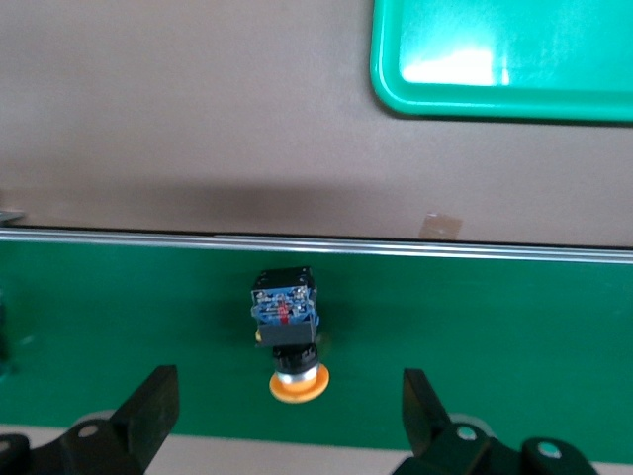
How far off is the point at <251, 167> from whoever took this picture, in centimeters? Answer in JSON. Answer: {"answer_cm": 30.0}
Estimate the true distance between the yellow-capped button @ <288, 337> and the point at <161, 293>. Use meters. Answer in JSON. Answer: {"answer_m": 0.098}
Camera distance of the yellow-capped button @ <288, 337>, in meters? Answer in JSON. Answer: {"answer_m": 0.215}
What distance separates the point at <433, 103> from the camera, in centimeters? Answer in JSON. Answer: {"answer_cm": 25.6}
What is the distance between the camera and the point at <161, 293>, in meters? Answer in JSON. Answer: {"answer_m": 0.254}
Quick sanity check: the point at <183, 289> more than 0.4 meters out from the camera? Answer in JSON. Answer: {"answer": false}
